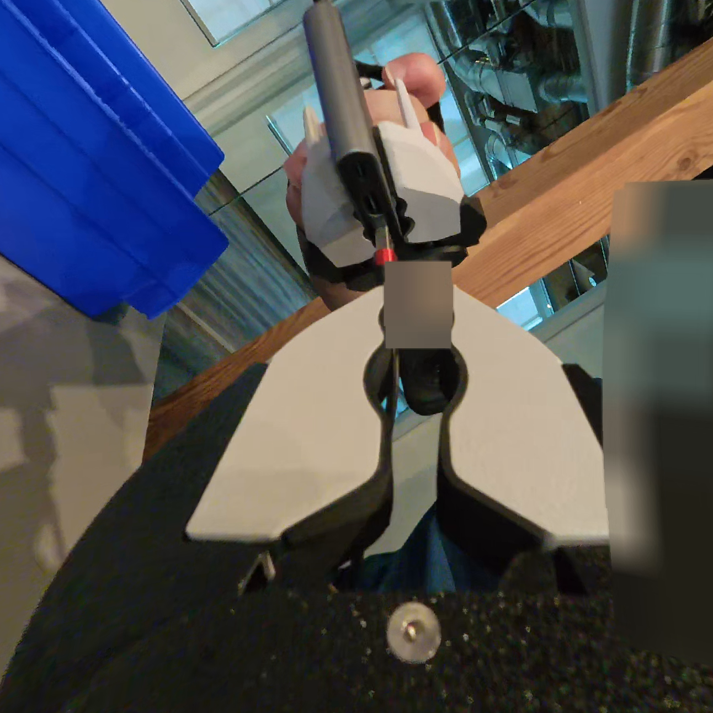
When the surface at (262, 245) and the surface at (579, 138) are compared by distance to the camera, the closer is the surface at (579, 138).
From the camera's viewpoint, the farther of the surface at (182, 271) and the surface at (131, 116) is the surface at (131, 116).
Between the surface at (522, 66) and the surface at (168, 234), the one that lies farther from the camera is the surface at (522, 66).
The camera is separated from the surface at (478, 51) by 139.5 in.
